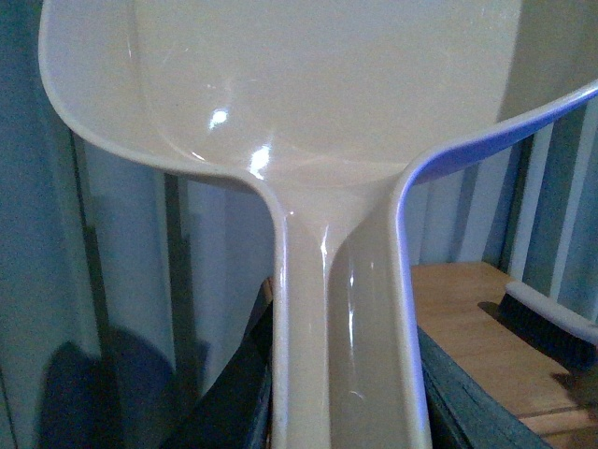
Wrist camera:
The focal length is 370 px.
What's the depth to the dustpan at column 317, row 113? roughly 16.8 cm
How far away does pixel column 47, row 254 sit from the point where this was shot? roughly 58.1 cm
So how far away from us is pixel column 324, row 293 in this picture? roughly 8.6 cm
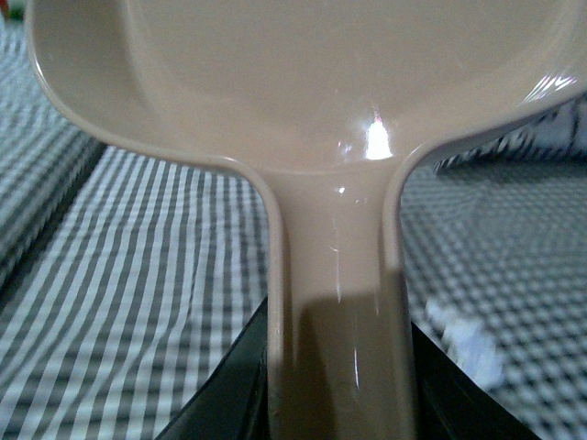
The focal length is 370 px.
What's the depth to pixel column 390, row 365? roughly 7.3 cm
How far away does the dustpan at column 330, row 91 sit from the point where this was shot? roughly 15.2 cm
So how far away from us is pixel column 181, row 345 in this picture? roughly 28.1 cm
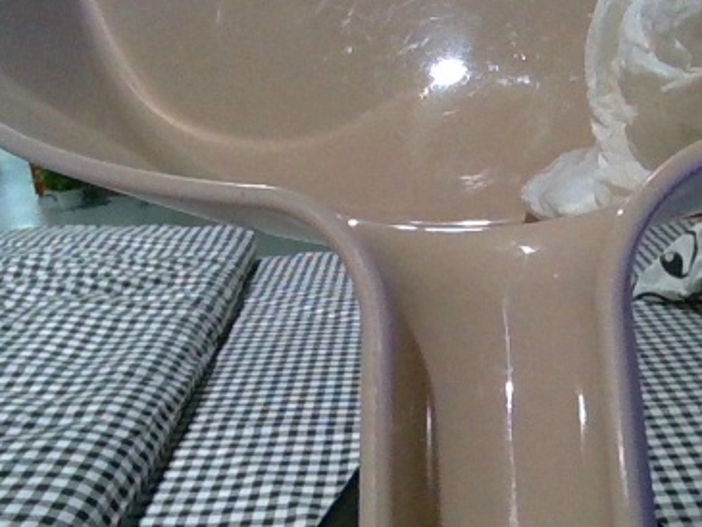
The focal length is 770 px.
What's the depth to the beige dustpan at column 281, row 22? roughly 18.2 cm
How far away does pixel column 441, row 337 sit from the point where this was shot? roughly 8.9 cm
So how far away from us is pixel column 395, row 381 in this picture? roughly 8.2 cm
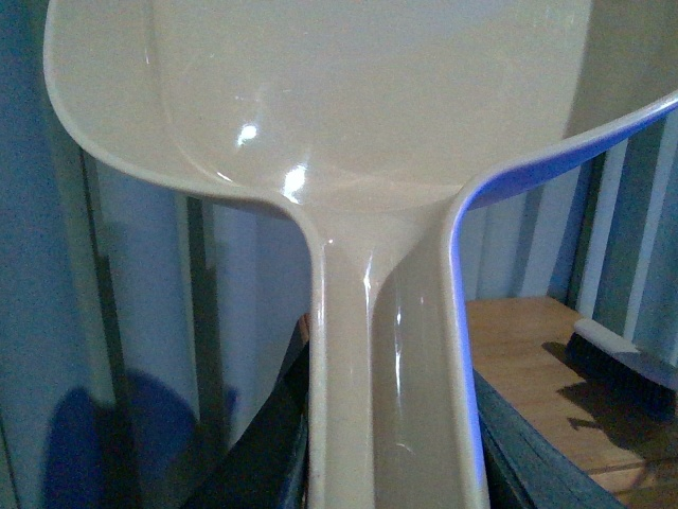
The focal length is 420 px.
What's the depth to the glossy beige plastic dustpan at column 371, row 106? roughly 16.8 cm
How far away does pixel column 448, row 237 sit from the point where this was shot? roughly 7.5 cm
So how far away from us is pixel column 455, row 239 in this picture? roughly 7.6 cm
